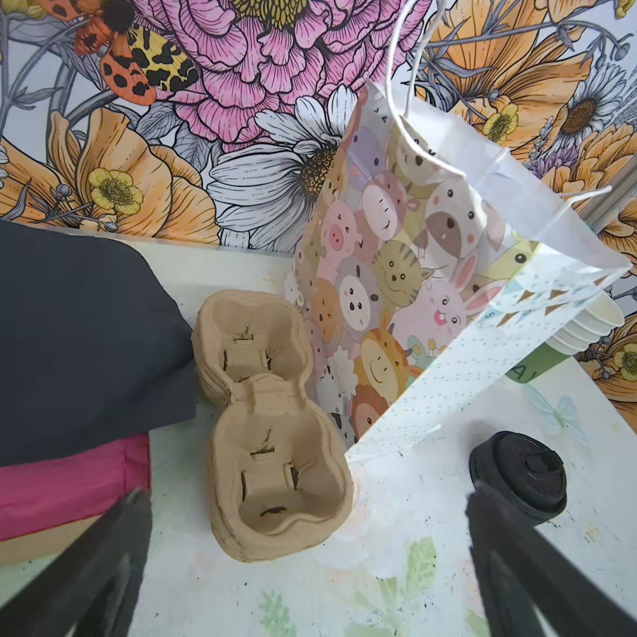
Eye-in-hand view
real length of the tan pulp cup carrier: 21.2 centimetres
the tan pulp cup carrier real width: 9.8 centimetres
range to the black sheet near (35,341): 28.5 centimetres
